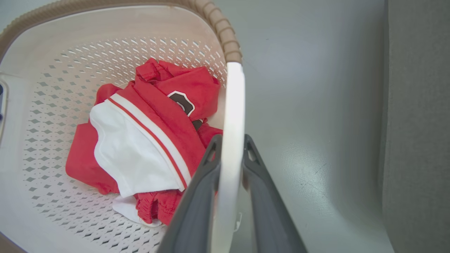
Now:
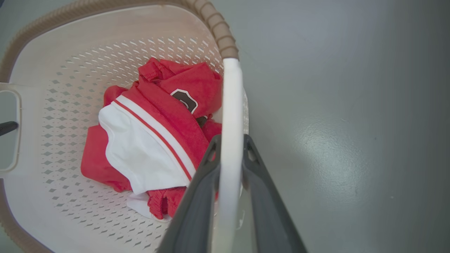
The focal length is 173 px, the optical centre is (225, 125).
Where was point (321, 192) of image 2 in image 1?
[297, 136]
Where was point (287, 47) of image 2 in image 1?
[278, 57]
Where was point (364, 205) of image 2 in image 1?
[321, 142]
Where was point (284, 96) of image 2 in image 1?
[276, 84]
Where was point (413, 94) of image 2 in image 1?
[345, 83]
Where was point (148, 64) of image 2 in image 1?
moved
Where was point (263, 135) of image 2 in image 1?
[263, 105]
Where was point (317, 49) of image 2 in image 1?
[295, 58]
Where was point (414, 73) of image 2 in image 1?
[346, 72]
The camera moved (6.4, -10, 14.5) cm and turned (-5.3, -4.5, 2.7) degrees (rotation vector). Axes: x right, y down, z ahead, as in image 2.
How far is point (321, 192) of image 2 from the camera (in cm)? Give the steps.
In image 1: (297, 136)
Lens distortion: small
With the camera's turn undone = (297, 136) rotated by (5.3, 4.5, -2.7) degrees = (314, 116)
Shift in y = 116 - 192 = -76 px
Pixels from centre = 116 - 125 = -9 px
Depth = (focal length × move down - pixels from centre × move ahead) / shift = (173 × (-10) - (-9) × 14.5) / (-76) = (-1730 - (-130.5)) / (-76) = -1599.5 / (-76) = 21.0 cm
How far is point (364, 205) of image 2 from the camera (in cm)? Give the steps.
In image 1: (321, 142)
Lens distortion: too large to triangulate
Depth by eye ≈ 19.4 cm
